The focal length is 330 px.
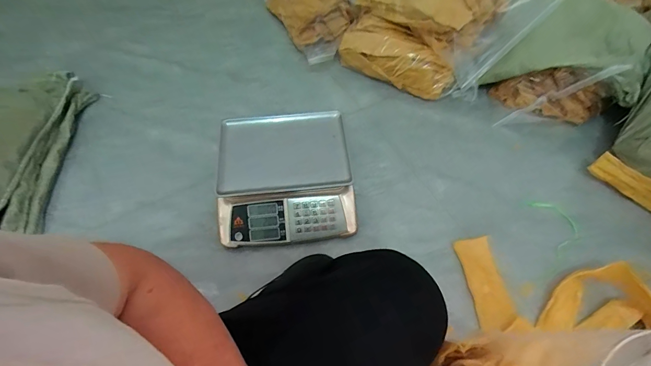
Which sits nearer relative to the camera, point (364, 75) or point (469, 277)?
point (469, 277)

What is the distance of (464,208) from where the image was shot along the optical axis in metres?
0.874

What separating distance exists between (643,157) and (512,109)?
1.193 feet

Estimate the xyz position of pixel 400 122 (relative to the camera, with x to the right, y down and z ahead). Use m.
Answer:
(0.240, -0.194, 1.054)

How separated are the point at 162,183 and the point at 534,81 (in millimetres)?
1151

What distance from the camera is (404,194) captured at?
2.924 ft

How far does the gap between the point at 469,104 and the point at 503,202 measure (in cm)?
38.1

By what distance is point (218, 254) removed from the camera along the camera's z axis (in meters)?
0.842

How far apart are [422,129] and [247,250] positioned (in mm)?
631

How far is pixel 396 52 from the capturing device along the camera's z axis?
1.065 metres

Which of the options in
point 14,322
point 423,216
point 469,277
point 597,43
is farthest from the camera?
point 597,43

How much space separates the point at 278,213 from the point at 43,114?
0.831 meters

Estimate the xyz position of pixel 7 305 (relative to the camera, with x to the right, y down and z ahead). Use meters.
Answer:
(-0.156, 0.060, 0.162)

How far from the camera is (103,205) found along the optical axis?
92.9 centimetres

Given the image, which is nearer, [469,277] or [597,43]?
[469,277]

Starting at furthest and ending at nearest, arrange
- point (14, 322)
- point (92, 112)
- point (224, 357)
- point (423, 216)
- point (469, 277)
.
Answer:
1. point (92, 112)
2. point (423, 216)
3. point (469, 277)
4. point (224, 357)
5. point (14, 322)

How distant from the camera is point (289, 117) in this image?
90.2 cm

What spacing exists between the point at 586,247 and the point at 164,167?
1.162m

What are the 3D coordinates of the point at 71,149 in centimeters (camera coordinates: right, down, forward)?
(-78.0, -10.2, 101.6)

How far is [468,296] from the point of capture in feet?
2.501

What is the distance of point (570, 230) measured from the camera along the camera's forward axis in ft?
2.741

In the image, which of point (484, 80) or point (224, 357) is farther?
point (484, 80)

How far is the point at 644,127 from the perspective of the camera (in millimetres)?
825
